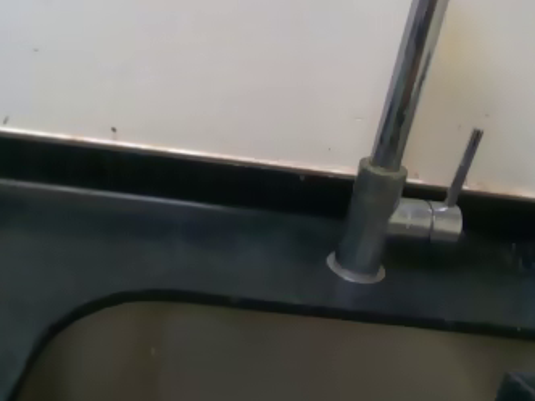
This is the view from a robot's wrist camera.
<question>what depth is the faucet at <384, 214> at</question>
<answer>411 mm.</answer>
<question>Is the faucet at <384, 214> positioned to the left or right of the gripper in this frame?</question>
<answer>Right.</answer>
